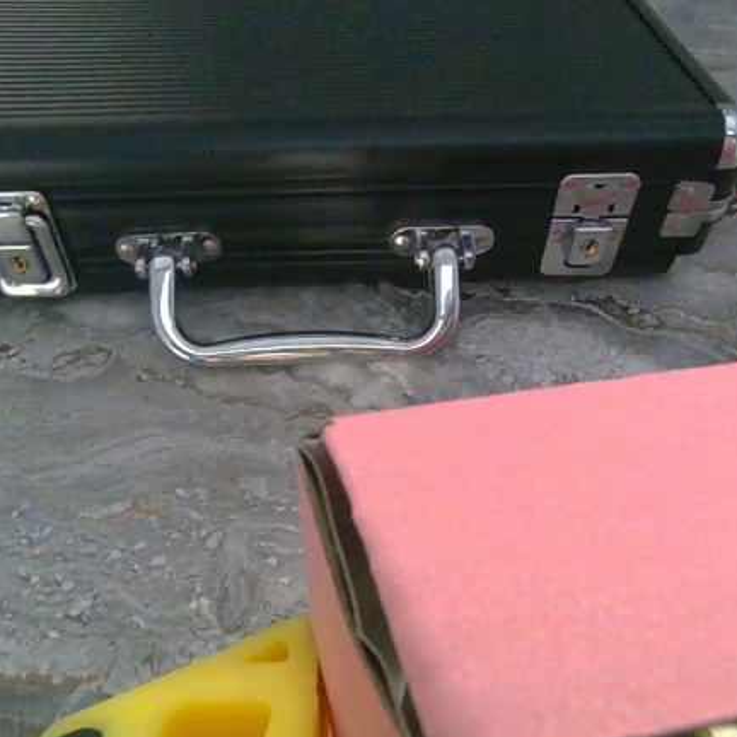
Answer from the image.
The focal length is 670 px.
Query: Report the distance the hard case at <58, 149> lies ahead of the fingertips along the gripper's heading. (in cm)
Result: 15.5 centimeters
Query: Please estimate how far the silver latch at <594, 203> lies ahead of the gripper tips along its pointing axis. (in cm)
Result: 16.4 centimeters
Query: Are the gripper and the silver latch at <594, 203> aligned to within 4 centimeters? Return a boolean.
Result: false
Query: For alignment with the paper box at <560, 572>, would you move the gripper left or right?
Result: right
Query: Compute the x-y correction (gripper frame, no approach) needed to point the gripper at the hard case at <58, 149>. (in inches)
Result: left by 3.9 inches; up by 2.2 inches
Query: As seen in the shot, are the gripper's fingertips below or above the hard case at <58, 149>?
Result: below
